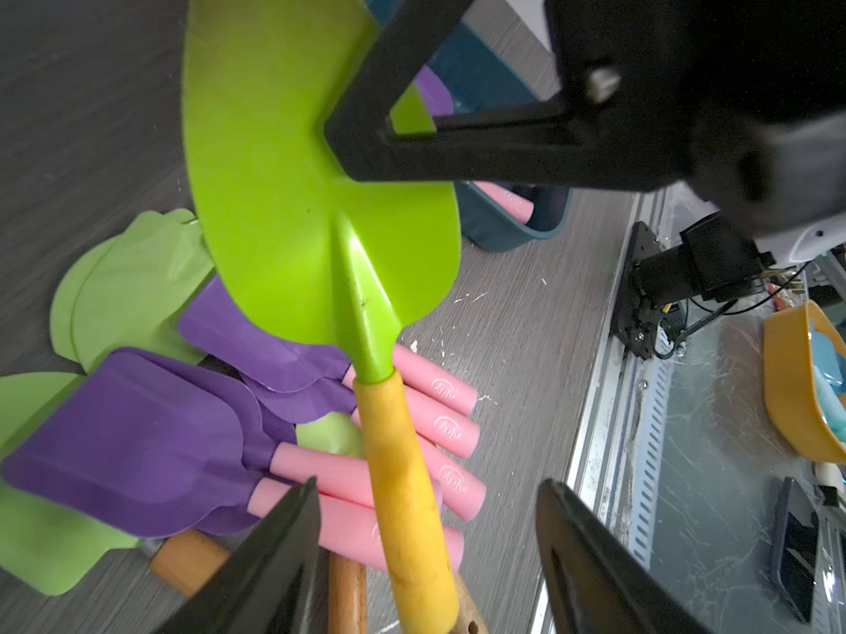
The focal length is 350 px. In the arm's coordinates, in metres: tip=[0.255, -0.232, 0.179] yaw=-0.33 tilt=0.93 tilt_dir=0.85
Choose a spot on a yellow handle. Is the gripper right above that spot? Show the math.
Yellow handle: pixel (411, 495)
Where the gripper would land: (388, 496)
Offset right in the image ~ 0.007 m
Offset up in the image ~ 0.000 m
Image right, in the arm's axes = (cos(yaw), sin(yaw)) = (cos(-0.33), sin(-0.33)) = (0.946, -0.324)
Image up, in the arm's axes = (-sin(yaw), cos(yaw)) = (0.324, 0.946)
Move = offset right * image right + offset up * image up = 0.007 * (0.946, -0.324) + 0.000 * (0.324, 0.946) = (0.007, -0.002) m
New position = tip + move = (0.255, -0.232) + (0.007, -0.002) = (0.262, -0.234) m
Length of the move = sqrt(0.007**2 + (-0.002)**2) = 0.007 m
Lined up (within 0.02 m)? 0.007 < 0.02, so yes
